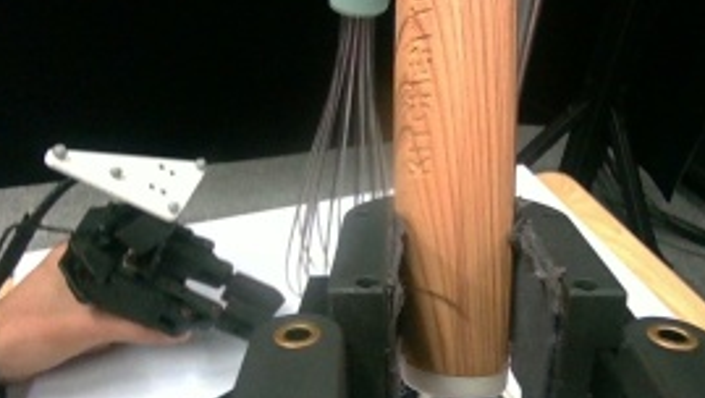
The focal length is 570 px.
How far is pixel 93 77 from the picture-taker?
121.9 centimetres

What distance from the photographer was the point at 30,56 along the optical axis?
114.7cm

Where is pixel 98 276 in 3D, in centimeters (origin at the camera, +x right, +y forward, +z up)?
(-14.6, 34.0, -4.5)

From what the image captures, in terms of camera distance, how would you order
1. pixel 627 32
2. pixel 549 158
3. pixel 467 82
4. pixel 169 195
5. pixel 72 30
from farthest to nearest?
pixel 549 158
pixel 627 32
pixel 72 30
pixel 169 195
pixel 467 82

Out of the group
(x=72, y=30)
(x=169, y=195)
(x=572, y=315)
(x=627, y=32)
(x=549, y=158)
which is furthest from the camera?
(x=549, y=158)

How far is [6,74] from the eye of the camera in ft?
3.788

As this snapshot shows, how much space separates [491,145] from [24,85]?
4.243 ft

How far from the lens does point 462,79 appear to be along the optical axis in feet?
0.305

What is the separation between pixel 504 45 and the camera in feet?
0.310

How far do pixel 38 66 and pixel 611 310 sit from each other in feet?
4.256

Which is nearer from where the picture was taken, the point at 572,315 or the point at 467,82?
the point at 572,315

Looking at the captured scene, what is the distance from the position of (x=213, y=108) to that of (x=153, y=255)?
1.045m

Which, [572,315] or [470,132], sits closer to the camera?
[572,315]

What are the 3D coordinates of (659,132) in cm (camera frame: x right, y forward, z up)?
(80.3, 143.8, 17.5)

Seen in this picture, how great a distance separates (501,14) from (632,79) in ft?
5.058

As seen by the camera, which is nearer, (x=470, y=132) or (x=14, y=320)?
(x=470, y=132)

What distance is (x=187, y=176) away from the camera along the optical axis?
35.2 centimetres

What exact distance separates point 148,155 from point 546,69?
3.580 ft

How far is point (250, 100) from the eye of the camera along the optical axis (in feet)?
4.518

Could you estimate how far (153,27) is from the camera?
119.3cm

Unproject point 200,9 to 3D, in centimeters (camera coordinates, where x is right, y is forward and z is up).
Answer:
(-30.6, 119.9, 38.6)

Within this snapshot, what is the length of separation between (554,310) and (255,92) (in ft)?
4.412

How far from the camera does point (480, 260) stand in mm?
94
